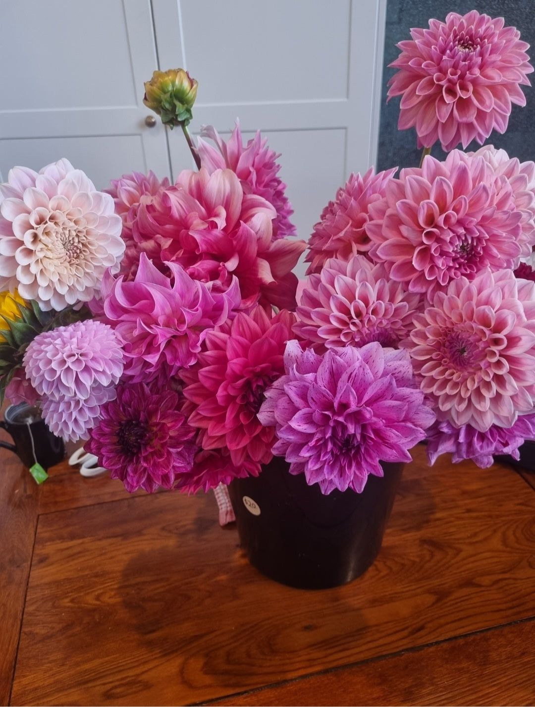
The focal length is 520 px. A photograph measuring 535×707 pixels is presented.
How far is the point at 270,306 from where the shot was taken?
0.37 metres

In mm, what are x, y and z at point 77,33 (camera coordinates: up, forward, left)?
(999, 1613, 594)

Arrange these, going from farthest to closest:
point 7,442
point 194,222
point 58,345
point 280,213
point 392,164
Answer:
point 392,164, point 7,442, point 280,213, point 194,222, point 58,345

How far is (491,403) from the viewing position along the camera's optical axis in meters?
0.30

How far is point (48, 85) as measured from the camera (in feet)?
5.48

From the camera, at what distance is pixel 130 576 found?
1.58 ft

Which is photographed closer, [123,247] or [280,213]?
[123,247]

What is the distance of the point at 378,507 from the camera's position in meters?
0.43

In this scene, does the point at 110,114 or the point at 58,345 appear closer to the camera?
the point at 58,345

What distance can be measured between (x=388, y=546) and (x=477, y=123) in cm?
38

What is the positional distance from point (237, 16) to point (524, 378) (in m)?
1.78

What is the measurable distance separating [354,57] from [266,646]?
1.86 meters

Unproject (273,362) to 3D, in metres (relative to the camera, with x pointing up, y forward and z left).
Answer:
(-0.01, 0.33, 0.00)

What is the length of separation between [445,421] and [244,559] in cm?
27

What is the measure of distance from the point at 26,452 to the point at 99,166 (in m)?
1.42

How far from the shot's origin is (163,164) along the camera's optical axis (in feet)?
5.91

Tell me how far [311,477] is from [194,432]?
8 cm

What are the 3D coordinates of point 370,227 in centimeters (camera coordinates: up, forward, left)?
(8, 33, -7)

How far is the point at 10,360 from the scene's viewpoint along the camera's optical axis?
1.03 ft

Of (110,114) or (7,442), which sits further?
(110,114)

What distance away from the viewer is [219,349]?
0.32 m

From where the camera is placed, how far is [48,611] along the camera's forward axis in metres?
0.45

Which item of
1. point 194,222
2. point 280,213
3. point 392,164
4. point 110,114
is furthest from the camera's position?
point 392,164
